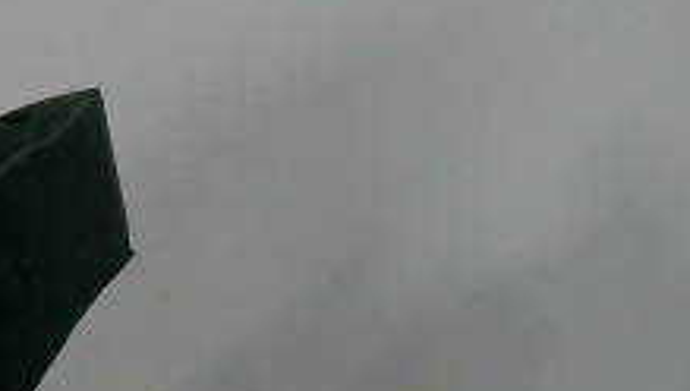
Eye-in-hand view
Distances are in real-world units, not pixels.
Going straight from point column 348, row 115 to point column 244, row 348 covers 2 inches.
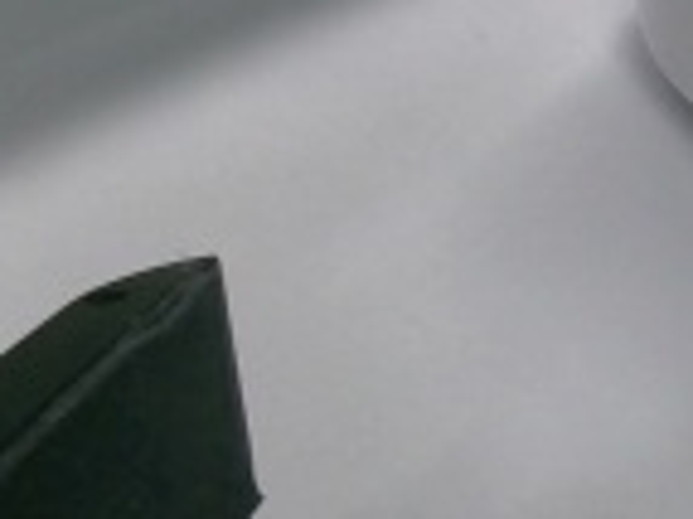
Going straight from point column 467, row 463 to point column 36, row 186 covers 3 inches.
